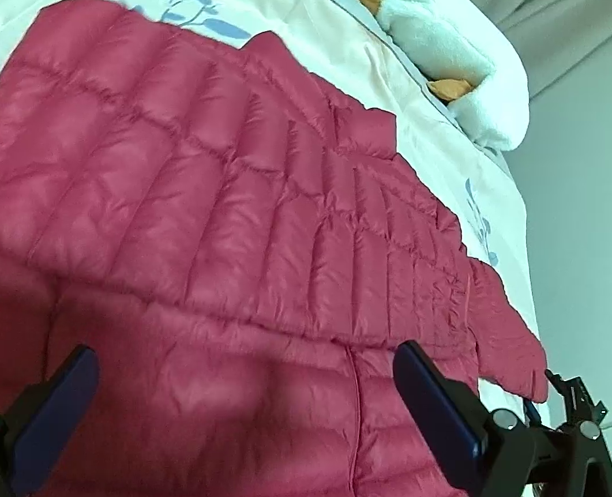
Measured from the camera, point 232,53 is 0.248 m away.
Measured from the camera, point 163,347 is 0.134 m away.
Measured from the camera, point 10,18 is 0.154 m away.
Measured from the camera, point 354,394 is 0.197 m away.
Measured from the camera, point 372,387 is 0.212 m away.
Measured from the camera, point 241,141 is 0.198 m away.
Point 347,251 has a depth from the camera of 0.229 m.
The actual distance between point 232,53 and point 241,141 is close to 0.107 m.
